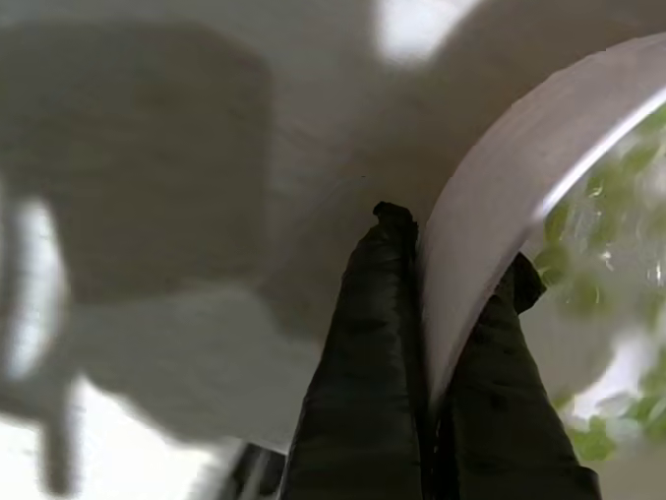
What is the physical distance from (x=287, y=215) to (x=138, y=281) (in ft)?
0.118

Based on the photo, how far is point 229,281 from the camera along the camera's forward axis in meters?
0.146

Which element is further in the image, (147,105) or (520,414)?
(147,105)

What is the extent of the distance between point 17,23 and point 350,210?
0.241 ft

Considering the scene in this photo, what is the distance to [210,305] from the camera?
14.7 cm

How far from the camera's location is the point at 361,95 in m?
0.135

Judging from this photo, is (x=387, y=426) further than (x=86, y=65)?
No

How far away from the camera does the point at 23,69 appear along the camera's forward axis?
12.3cm

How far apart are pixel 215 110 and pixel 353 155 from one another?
3.0cm

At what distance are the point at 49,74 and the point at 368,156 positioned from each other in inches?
2.54

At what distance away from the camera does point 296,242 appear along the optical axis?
0.145 meters

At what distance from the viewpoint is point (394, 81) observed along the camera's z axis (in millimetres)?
135

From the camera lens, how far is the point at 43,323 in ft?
0.465

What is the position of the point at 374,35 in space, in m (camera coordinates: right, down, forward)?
(0.009, -0.043, 0.131)

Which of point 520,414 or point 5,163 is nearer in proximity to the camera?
point 520,414

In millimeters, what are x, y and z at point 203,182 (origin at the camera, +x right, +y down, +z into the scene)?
(-27, -14, 137)

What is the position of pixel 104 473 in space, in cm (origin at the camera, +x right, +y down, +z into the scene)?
(-5.7, 5.6, 15.9)

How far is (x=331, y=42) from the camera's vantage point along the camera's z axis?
0.131 meters

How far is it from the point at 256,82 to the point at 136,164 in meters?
0.030

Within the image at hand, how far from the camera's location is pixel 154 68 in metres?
0.127
